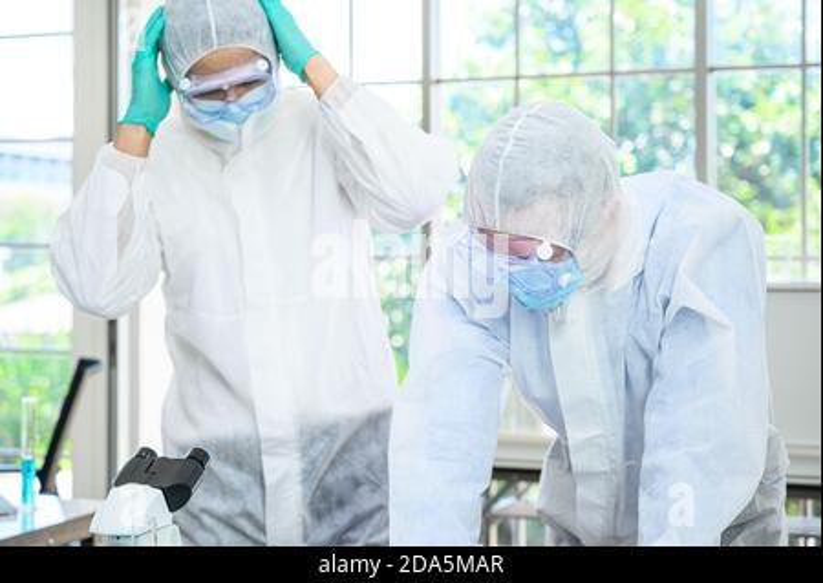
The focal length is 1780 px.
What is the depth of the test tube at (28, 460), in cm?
363.5
